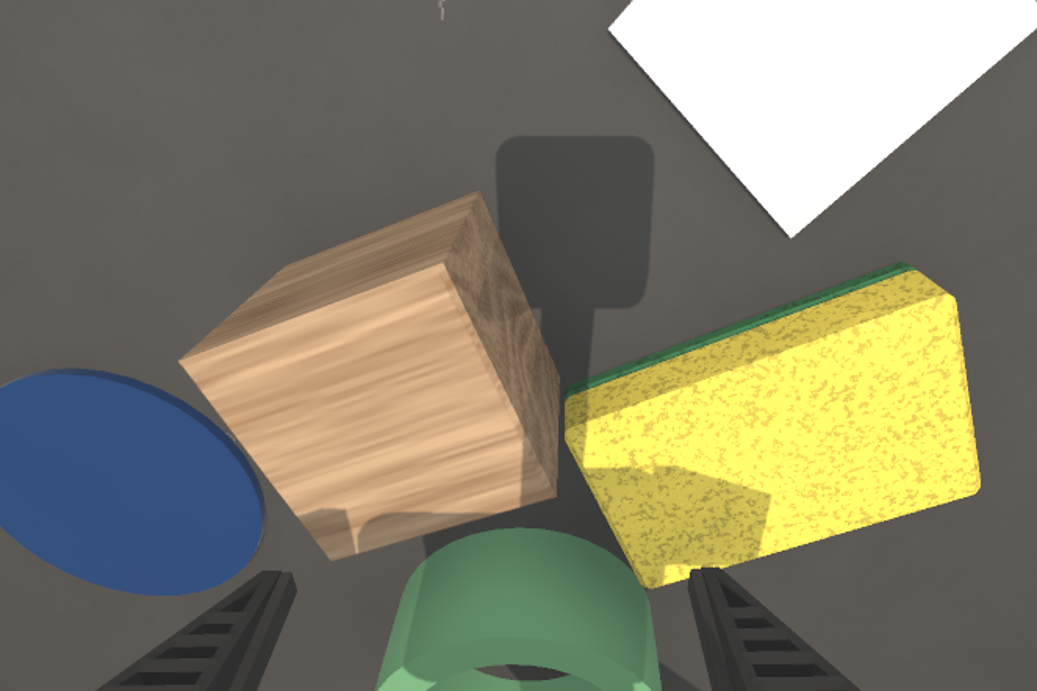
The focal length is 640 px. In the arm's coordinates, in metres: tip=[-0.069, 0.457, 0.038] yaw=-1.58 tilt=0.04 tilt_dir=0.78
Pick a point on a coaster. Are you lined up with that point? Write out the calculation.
Coaster: pixel (124, 483)
Where the gripper would land: (506, 485)
Offset right in the picture: about -0.138 m
Offset up in the picture: about -0.047 m
Picture right, in the arm's axes = (cos(yaw), sin(yaw)) = (cos(-1.58), sin(-1.58)) = (-0.009, -1.000)
Picture up, in the arm's axes = (-sin(yaw), cos(yaw)) = (1.000, -0.009)
Move = offset right * picture right + offset up * picture up = -0.138 * (-0.009, -1.000) + (-0.047) * (1.000, -0.009) = (-0.046, 0.138) m
Goal = tip + move = (-0.069, 0.457) + (-0.046, 0.138) = (-0.115, 0.595) m
Distance to move = sqrt((-0.046)^2 + 0.138^2) = 0.145 m
Lined up (within 0.02 m)? 0.145 >= 0.02, so no
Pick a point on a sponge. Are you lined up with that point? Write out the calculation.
Sponge: pixel (781, 427)
Where the gripper would land: (506, 485)
Offset right in the picture: about 0.074 m
Offset up in the picture: about -0.005 m, after correcting for the viewing angle (in raw pixels, the point is above the landing spot)
Picture right, in the arm's axes = (cos(yaw), sin(yaw)) = (cos(-1.58), sin(-1.58)) = (-0.009, -1.000)
Picture up, in the arm's axes = (-sin(yaw), cos(yaw)) = (1.000, -0.009)
Move = offset right * picture right + offset up * picture up = 0.074 * (-0.009, -1.000) + (-0.005) * (1.000, -0.009) = (-0.006, -0.074) m
Goal = tip + move = (-0.069, 0.457) + (-0.006, -0.074) = (-0.075, 0.383) m
Distance to move = sqrt((-0.006)^2 + (-0.074)^2) = 0.074 m
Lined up (within 0.02 m)? 0.074 >= 0.02, so no
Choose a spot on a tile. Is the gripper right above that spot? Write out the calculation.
Tile: pixel (818, 64)
Where the gripper would land: (506, 485)
Offset right in the picture: about 0.074 m
Offset up in the picture: about 0.084 m
Picture right, in the arm's axes = (cos(yaw), sin(yaw)) = (cos(-1.58), sin(-1.58)) = (-0.009, -1.000)
Picture up, in the arm's axes = (-sin(yaw), cos(yaw)) = (1.000, -0.009)
Move = offset right * picture right + offset up * picture up = 0.074 * (-0.009, -1.000) + 0.084 * (1.000, -0.009) = (0.083, -0.075) m
Goal = tip + move = (-0.069, 0.457) + (0.083, -0.075) = (0.014, 0.382) m
Distance to move = sqrt(0.083^2 + (-0.075)^2) = 0.112 m
Lined up (within 0.02 m)? 0.112 >= 0.02, so no
